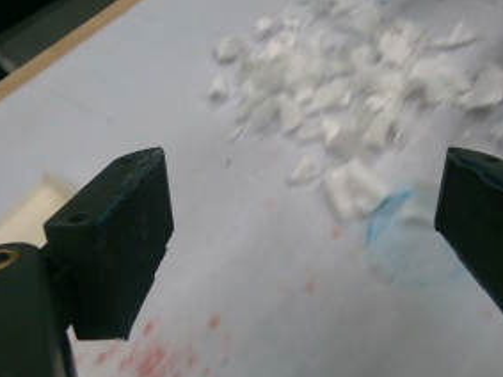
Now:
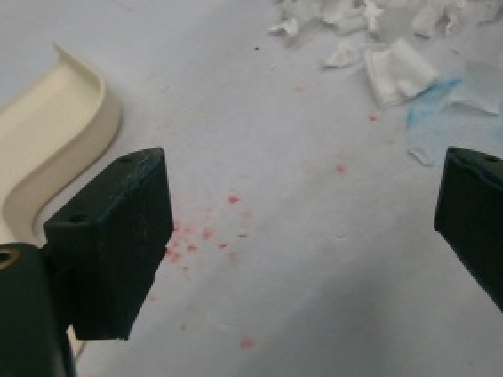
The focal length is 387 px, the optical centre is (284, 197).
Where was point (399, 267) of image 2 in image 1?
out of view
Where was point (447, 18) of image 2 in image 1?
[394, 130]
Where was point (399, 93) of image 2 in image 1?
[357, 208]
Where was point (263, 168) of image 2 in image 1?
[240, 288]
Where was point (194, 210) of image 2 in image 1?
[177, 336]
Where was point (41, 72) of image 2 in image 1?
[25, 189]
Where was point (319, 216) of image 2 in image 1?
[293, 337]
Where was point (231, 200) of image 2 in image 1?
[212, 323]
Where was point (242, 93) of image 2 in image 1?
[216, 210]
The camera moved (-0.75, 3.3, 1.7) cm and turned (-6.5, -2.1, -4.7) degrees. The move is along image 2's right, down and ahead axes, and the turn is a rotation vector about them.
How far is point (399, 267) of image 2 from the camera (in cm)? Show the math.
Same point in image 1: out of view, so can't triangulate
Estimated depth ~ 13.2 cm
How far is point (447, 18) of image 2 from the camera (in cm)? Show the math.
Same point in image 1: (394, 130)
Lens distortion: small
Corrected for the turn = (394, 130) rotated by (6.5, 2.1, 4.7) degrees = (420, 93)
Disparity in y = 93 - 18 = 75 px
Pixels from centre = 93 - 197 = -104 px
Depth = (focal length * move down - pixels from centre * move ahead) / disparity = (387 * 3.3 - (-104) * 1.7) / 75 = (1277.1 - (-176.8)) / 75 = 1453.9 / 75 = 19.4 cm
